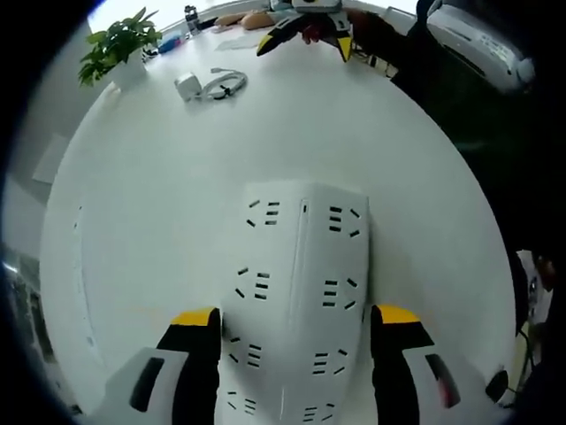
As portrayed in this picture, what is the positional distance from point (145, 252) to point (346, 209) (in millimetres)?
183

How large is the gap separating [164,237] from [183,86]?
8.92 inches

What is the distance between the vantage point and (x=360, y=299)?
0.10m

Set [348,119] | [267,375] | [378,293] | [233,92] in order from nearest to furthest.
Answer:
1. [267,375]
2. [378,293]
3. [348,119]
4. [233,92]

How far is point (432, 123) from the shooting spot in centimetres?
18.2

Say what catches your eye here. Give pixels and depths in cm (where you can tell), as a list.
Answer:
- white tabletop (159,195): 16.0 cm
- white power strip (299,301): 9.8 cm
- potted plant (117,49)

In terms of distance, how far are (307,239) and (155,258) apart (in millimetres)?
141

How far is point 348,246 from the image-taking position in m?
0.11

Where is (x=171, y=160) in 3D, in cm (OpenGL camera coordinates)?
(-13.7, 7.1, -17.3)

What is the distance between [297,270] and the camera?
104mm

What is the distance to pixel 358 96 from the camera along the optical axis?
195 mm

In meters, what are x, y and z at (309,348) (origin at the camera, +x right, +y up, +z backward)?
(0.011, -0.072, -0.091)

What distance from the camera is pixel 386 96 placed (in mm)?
197

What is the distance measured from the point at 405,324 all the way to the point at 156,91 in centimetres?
52.3

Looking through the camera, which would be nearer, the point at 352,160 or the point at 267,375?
the point at 267,375

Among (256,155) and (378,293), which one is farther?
(256,155)

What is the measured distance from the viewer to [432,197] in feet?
0.48

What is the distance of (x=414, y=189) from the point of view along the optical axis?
14.9 cm
